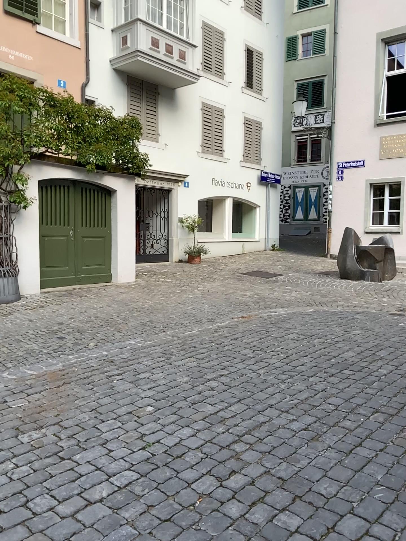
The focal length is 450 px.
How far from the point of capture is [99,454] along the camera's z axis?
2.72 m

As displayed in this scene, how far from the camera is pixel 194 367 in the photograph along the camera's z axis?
4.34 meters

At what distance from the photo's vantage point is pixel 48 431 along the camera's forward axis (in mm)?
3023

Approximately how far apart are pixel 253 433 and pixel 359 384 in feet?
4.43

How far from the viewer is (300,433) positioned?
3008 millimetres

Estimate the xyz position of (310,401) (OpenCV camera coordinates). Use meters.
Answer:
(0.84, 1.04, 3.54)

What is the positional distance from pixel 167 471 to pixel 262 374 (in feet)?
5.91

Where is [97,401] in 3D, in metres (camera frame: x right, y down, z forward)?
(-0.83, 1.04, 3.51)

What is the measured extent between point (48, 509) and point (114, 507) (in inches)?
12.7

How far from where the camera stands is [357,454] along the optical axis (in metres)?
2.74

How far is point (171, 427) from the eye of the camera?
3.09 meters

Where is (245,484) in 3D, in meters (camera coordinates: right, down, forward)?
(0.22, 1.16, 2.42)

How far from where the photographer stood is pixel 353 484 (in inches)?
95.7

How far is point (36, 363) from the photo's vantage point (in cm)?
444

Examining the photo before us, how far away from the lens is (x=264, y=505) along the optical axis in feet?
7.38
